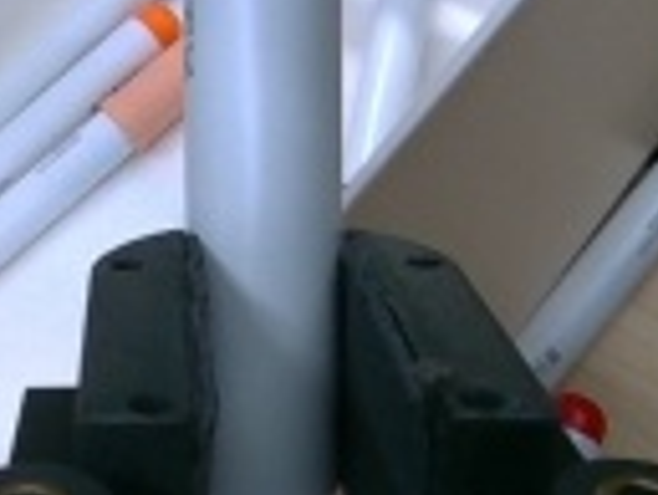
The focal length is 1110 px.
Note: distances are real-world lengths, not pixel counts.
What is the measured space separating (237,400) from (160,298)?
0.041ft

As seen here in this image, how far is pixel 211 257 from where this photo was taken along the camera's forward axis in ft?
0.31

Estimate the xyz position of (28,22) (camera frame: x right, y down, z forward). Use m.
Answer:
(-0.088, -0.066, 0.315)

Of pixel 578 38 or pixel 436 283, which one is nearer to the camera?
pixel 436 283

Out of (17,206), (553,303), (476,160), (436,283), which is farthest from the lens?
(17,206)

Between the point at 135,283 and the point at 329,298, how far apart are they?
1.7 cm

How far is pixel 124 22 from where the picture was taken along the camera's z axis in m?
0.31

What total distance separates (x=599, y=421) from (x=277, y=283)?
0.578 feet

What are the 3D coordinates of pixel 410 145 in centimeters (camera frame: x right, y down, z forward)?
(0.9, -1.2, 13.7)

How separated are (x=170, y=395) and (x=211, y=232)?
0.080ft

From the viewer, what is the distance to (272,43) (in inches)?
3.69

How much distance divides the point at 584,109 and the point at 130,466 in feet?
0.47

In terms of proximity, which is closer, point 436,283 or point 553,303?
point 436,283

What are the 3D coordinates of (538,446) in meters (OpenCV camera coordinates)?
(0.013, 0.013, 0.074)

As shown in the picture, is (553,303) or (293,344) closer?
(293,344)

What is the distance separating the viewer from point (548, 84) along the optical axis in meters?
0.17

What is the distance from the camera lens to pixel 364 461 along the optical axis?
8.9 cm

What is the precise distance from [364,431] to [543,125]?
0.10m

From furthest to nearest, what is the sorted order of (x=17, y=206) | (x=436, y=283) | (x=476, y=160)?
(x=17, y=206) → (x=476, y=160) → (x=436, y=283)

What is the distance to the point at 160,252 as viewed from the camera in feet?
0.31

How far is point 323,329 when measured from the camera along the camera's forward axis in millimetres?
96

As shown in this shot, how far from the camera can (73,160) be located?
11.57 inches

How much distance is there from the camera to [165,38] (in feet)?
1.01
